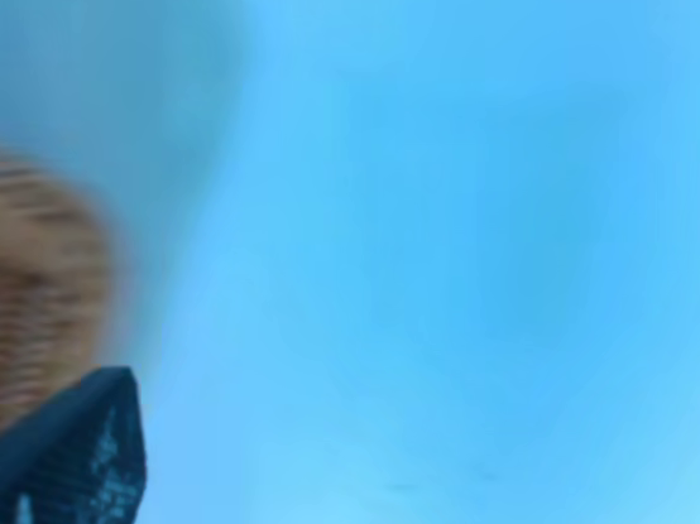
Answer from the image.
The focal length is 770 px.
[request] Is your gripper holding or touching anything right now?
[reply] No, I can't see the gripper holding or touching anything.
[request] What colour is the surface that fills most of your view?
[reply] It is bright light blue.
[request] If you want to line up with the spot at [44, 285], is it a left or a right move?
[reply] left
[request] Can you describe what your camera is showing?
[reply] A blurry close view of a bright blue surface, with part of a round-edged brown object at the left and a dark, textured shape in the lower left corner.
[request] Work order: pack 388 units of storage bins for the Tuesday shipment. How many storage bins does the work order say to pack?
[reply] 388 units
